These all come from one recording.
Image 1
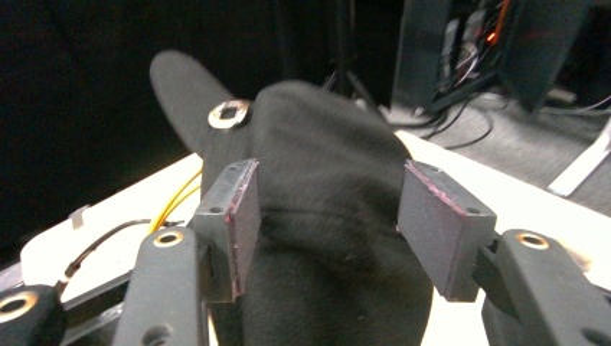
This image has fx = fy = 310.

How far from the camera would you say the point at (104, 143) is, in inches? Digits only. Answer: 46.8
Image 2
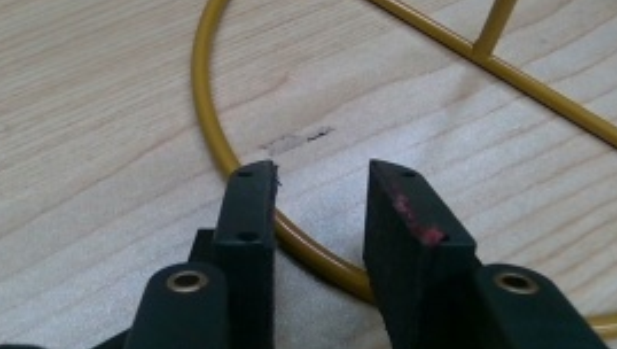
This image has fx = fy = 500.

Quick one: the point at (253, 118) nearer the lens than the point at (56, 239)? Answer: no
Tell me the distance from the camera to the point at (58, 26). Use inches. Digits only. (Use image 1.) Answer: 37.0
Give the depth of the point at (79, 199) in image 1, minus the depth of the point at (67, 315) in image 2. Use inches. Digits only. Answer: 44.9
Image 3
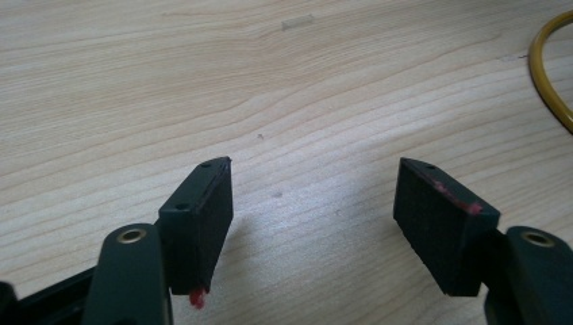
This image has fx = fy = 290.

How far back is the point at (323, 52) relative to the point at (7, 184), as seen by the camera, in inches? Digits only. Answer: 1.7
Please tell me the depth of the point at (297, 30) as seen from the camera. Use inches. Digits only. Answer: 7.1
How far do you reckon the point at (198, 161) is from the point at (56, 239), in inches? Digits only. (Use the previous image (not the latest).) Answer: 1.5
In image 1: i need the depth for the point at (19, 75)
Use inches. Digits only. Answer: 37.1
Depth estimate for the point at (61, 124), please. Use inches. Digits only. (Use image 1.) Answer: 42.1
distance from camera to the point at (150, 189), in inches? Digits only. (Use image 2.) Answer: 4.7
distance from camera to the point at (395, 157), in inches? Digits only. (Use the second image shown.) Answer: 5.1
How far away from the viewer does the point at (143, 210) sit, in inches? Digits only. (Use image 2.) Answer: 4.6
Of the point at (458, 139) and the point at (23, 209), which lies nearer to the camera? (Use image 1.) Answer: point at (23, 209)
